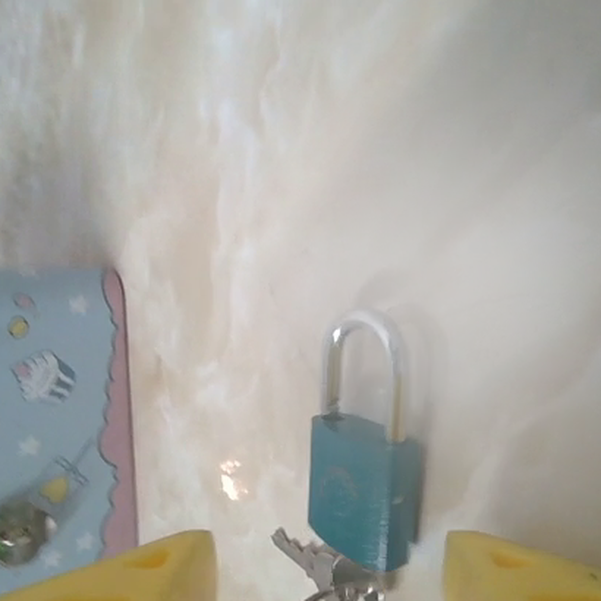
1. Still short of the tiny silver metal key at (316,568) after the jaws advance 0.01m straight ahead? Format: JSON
{"estimate": true}
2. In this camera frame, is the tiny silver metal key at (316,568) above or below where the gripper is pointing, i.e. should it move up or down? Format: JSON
{"estimate": "down"}
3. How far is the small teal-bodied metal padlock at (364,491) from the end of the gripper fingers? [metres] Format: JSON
{"estimate_m": 0.018}
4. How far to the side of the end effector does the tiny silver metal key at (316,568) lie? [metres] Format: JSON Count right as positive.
{"right_m": -0.003}
